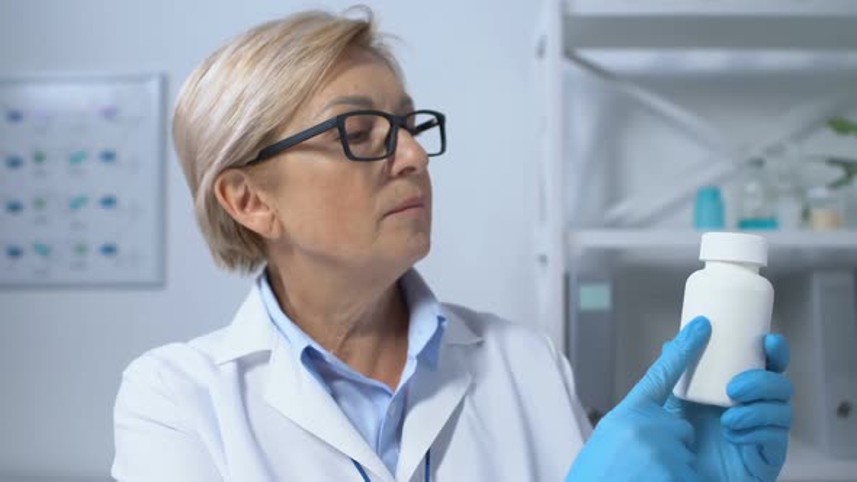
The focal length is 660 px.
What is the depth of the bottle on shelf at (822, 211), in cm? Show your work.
Edges: (824, 186), (824, 230)
True size ≈ 9.3 cm
Apparent size = 230 − 186 = 44 px
Distance from the camera = focal length × true size / apparent size = 660 × 9.3 / 44 = 139.5 cm
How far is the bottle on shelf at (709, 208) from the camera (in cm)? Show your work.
Edges: (709, 185), (709, 230)
True size ≈ 9.4 cm
Apparent size = 230 − 185 = 45 px
Distance from the camera = focal length × true size / apparent size = 660 × 9.4 / 45 = 137.9 cm
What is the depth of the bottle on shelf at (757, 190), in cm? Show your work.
Edges: (754, 159), (758, 230)
True size ≈ 15.4 cm
Apparent size = √((758 − 754)² + (230 − 159)²) = 71 px
Distance from the camera = focal length × true size / apparent size = 660 × 15.4 / 71 = 143.2 cm
